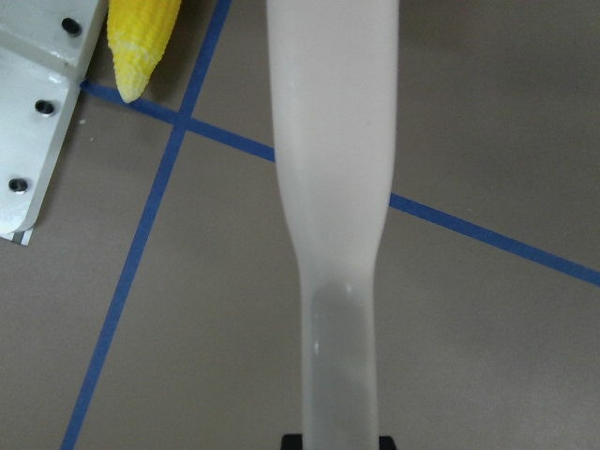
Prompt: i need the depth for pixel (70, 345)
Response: Estimated at 334 millimeters.

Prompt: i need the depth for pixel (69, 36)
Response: Estimated at 308 millimeters.

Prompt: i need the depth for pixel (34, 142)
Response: Estimated at 316 millimeters.

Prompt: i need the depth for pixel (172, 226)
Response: Estimated at 328 millimeters.

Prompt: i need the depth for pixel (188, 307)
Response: Estimated at 330 millimeters.

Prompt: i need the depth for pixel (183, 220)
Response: Estimated at 327 millimeters.

